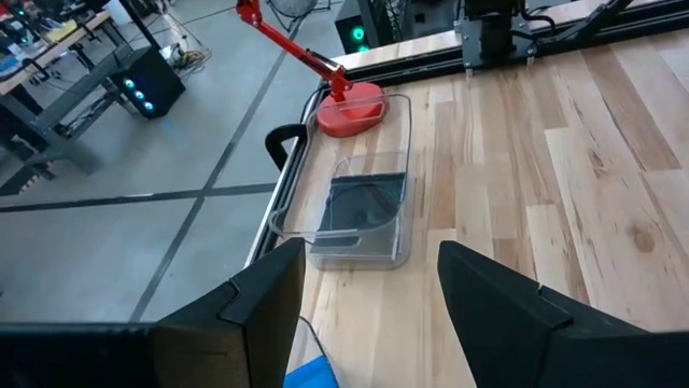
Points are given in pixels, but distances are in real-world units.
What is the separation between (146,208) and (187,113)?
47.47 inches

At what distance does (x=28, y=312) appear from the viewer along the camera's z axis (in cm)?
205.2

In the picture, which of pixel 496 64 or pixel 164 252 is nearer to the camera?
pixel 496 64

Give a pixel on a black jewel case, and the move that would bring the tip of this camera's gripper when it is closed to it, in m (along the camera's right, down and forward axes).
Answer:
(362, 204), offset (0.013, -0.008, 0.423)

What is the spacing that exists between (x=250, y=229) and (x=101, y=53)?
3.078m

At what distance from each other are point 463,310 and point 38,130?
3882 millimetres

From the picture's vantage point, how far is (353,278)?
46.8 cm

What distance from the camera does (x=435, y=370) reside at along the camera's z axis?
361mm

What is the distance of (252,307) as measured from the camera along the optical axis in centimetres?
6.3

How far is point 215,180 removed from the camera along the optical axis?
2332 mm

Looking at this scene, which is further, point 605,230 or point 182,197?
point 182,197

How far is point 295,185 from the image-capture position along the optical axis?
2.055ft

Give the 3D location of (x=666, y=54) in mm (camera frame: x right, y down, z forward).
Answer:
(506, -225, 546)

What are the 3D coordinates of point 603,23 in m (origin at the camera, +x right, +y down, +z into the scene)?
(0.444, -0.301, 0.597)

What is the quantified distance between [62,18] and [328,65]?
3827mm

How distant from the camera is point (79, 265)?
2.191 metres

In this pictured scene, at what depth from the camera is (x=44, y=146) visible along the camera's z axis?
3.049 meters

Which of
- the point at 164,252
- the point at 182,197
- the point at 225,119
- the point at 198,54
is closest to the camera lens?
the point at 164,252
